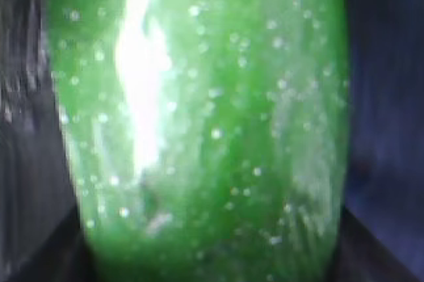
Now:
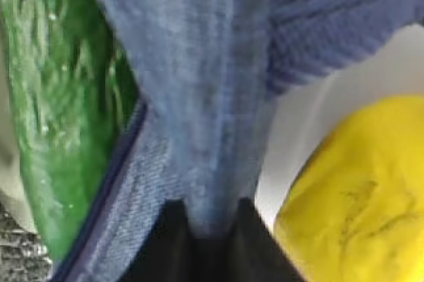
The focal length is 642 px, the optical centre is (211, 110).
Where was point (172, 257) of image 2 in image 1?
on the gripper
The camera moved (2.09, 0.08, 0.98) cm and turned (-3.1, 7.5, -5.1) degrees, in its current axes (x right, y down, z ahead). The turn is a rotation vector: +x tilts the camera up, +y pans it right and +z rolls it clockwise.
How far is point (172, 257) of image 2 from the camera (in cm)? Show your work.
Same point in image 1: it moves with the camera, so can't triangulate
Depth ≈ 9.4 cm
